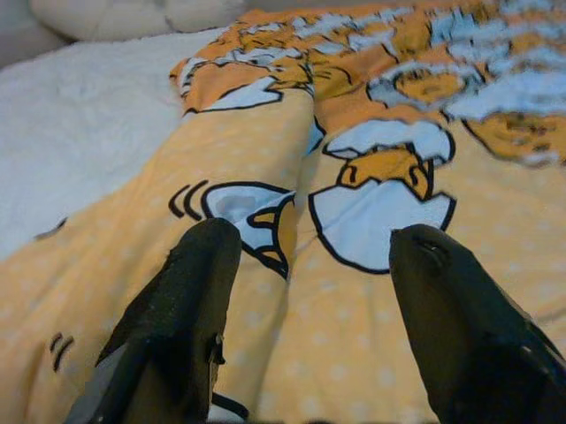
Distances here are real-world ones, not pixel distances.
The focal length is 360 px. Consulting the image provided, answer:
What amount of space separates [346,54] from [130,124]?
0.457m

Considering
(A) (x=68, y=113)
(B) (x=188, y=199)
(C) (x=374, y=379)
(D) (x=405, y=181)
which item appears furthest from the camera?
(A) (x=68, y=113)

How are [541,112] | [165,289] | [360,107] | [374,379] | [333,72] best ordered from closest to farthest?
1. [165,289]
2. [374,379]
3. [541,112]
4. [360,107]
5. [333,72]

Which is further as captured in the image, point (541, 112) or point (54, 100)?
point (54, 100)

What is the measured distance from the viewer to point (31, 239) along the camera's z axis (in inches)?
16.02

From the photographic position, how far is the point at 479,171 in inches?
14.23

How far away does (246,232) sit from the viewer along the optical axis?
293mm

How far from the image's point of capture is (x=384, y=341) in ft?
0.810

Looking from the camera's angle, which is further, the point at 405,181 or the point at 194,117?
the point at 194,117

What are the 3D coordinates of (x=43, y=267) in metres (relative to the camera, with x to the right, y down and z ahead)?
(-0.231, 0.054, 0.338)

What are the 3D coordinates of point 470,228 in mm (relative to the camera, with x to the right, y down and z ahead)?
(159, 15, 308)

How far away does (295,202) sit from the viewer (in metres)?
0.357

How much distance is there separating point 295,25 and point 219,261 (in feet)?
3.547

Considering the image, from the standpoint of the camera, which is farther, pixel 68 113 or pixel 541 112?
pixel 68 113

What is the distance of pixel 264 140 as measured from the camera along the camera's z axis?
36.9 cm

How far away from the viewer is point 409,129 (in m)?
0.442

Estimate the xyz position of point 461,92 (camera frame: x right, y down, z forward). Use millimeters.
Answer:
(258, -175, 526)

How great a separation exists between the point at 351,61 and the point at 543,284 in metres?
0.510

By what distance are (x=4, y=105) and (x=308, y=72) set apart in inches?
30.06

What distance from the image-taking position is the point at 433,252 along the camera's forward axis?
0.266 ft

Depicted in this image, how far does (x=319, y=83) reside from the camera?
1.876 ft

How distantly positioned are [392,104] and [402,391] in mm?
409

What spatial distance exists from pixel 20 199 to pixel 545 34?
0.932 metres
